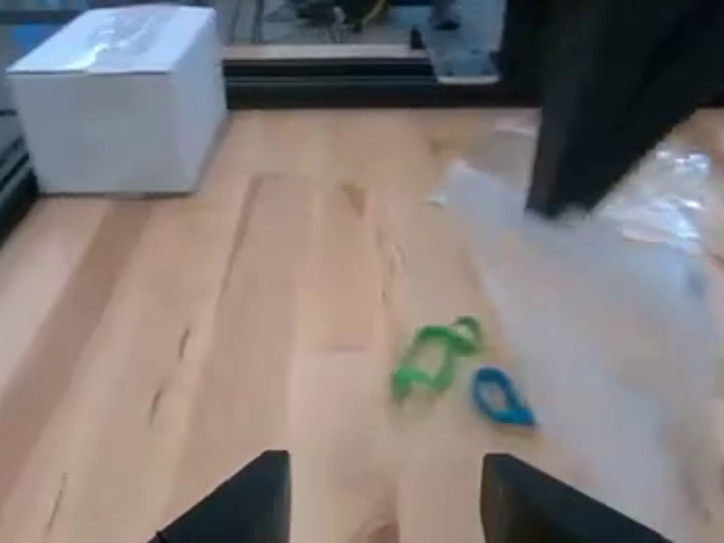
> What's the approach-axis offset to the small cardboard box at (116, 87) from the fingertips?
About 33.7 cm.
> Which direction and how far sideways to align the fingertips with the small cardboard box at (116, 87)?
Left by 14.0 cm.
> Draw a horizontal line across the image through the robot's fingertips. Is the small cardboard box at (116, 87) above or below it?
Above.
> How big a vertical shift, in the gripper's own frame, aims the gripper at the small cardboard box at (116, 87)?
Up by 8.0 cm.
